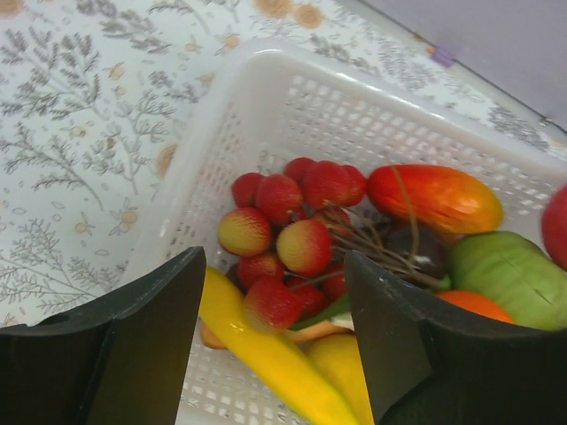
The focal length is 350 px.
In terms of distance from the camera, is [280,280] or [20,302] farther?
[20,302]

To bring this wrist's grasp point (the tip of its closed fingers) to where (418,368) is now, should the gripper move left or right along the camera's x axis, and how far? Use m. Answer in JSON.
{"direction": "right", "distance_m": 0.032}

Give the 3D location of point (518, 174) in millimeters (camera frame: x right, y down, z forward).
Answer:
(198, -33, 281)

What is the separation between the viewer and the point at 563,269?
0.250 meters

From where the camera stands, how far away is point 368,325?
113 millimetres

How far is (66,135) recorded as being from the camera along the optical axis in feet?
1.037

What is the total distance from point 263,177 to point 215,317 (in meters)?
0.118

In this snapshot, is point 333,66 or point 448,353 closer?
point 448,353

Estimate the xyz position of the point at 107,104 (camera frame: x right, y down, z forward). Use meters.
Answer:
(-0.159, -0.105, 0.325)

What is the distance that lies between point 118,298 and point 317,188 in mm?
188

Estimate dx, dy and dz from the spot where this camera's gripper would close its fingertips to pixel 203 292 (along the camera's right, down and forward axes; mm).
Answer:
(-50, 36, 93)

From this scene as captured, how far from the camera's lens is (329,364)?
0.838ft

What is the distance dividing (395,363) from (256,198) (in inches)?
7.60

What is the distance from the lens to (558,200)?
248 mm

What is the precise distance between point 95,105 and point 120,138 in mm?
40

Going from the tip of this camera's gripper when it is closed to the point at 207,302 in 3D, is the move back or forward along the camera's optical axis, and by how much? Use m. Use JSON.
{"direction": "forward", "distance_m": 0.095}

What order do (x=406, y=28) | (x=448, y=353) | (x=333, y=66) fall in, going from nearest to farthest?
(x=448, y=353) → (x=333, y=66) → (x=406, y=28)

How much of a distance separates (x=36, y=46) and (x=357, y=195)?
12.84 inches

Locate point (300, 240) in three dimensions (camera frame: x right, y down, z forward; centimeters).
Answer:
(1.6, 1.6, 23.2)

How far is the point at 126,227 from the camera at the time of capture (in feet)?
1.028

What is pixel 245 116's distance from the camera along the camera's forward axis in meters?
0.282

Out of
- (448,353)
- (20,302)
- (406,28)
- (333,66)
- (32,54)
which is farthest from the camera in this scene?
(406,28)

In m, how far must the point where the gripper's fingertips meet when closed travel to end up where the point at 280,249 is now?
0.088

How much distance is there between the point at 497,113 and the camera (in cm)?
38.8

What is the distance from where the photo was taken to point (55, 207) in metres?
0.307

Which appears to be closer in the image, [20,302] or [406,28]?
[20,302]

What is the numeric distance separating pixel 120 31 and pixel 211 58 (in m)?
0.091
